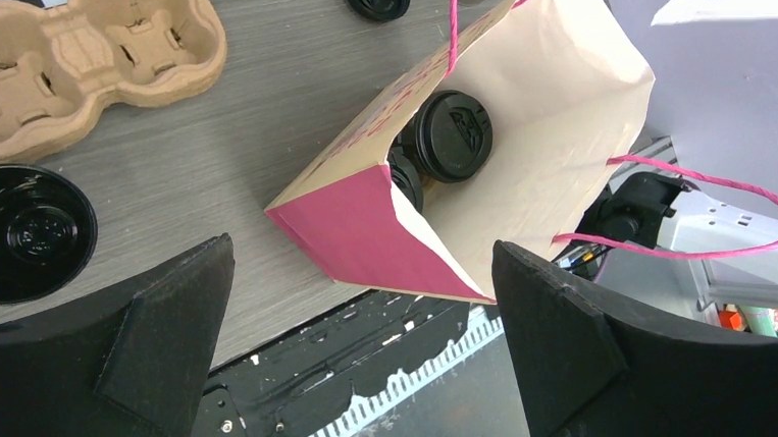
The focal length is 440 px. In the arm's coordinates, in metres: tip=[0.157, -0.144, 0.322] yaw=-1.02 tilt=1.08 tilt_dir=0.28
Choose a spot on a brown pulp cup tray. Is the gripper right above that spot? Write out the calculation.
Brown pulp cup tray: pixel (37, 65)
Spot straight below the gripper: (219, 253)
Gap right in the image ≈ -0.153 m
Gap up in the image ≈ 0.147 m
Image right, in the arm's axes = (cos(yaw), sin(yaw)) = (cos(-1.02), sin(-1.02)) = (0.523, -0.852)
Image up, in the arm's axes = (-sin(yaw), cos(yaw)) = (0.852, 0.523)
Move = gap right × image right + gap up × image up = -0.153 × (0.523, -0.852) + 0.147 × (0.852, 0.523) = (0.045, 0.207) m
Goal = tip + move = (0.157, -0.144) + (0.045, 0.207) = (0.202, 0.063) m
Distance to move = √(0.045² + 0.207²) = 0.212 m
Lined up (within 0.02 m)? 0.212 ≥ 0.02, so no
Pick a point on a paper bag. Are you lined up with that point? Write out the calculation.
Paper bag: pixel (554, 69)
Spot straight below the gripper: (219, 253)
Gap right in the image ≈ 0.218 m
Gap up in the image ≈ 0.147 m
Image right, in the arm's axes = (cos(yaw), sin(yaw)) = (cos(-1.02), sin(-1.02)) = (0.523, -0.852)
Image up, in the arm's axes = (-sin(yaw), cos(yaw)) = (0.852, 0.523)
Move = gap right × image right + gap up × image up = 0.218 × (0.523, -0.852) + 0.147 × (0.852, 0.523) = (0.239, -0.109) m
Goal = tip + move = (0.157, -0.144) + (0.239, -0.109) = (0.396, -0.253) m
Distance to move = √(0.239² + (-0.109)²) = 0.263 m
Lined up (within 0.02 m)? 0.263 ≥ 0.02, so no
